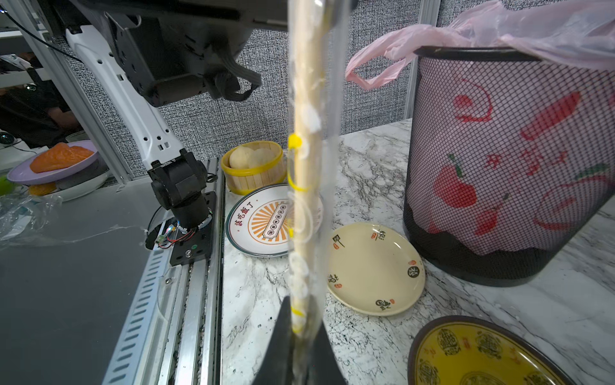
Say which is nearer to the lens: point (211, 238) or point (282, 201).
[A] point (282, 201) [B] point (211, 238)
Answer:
B
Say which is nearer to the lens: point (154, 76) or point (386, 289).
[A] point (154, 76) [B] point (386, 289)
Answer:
A
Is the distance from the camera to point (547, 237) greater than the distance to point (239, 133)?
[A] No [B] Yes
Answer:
A
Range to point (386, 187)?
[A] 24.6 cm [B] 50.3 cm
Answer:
B
